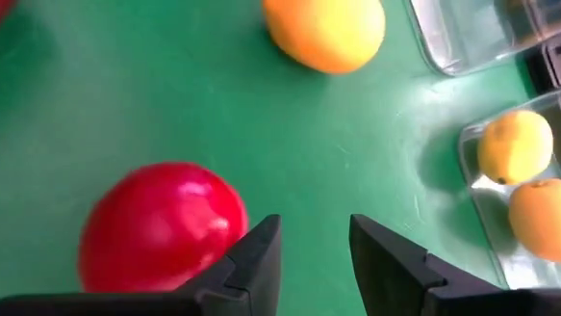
Q: With y measured upward from the image's bottom edge, which of the bright red fruit at (166, 222) or the lemon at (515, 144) comes first when sorting by y descending?
A: the lemon
Q: Would panning the wrist camera slightly left bring the bright red fruit at (166, 222) nearer the image centre?
A: yes
Q: Considering only the bright red fruit at (166, 222) and the lemon, is the bright red fruit at (166, 222) in the background or the foreground?
A: the foreground
Q: From the camera's view, which side of the lemon faces away from the bright red fruit at (166, 222), right or left, so a sideways reach there won't hit the bright red fruit at (166, 222)?
A: right
Q: Suppose a radar at the camera lens pinged once. Would the echo off the lemon arrive before the echo off the bright red fruit at (166, 222)?
A: no
